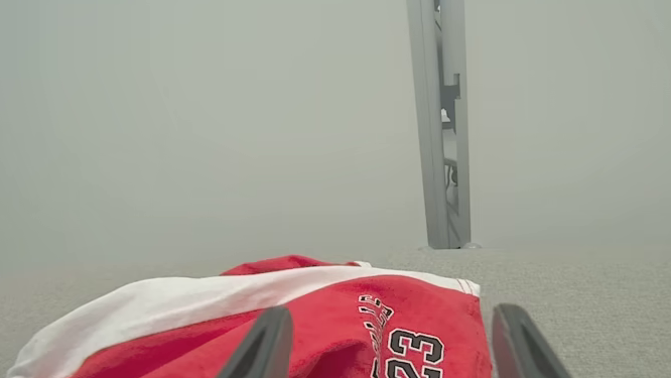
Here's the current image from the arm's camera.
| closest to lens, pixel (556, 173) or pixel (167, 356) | pixel (167, 356) |
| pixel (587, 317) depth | 13.0 inches |
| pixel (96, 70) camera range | 35.1 inches |
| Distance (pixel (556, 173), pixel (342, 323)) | 23.3 inches |
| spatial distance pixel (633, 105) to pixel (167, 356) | 26.5 inches |
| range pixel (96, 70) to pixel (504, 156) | 26.7 inches |
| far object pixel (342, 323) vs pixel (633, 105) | pixel (633, 105) |
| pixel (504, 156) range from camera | 29.4 inches |
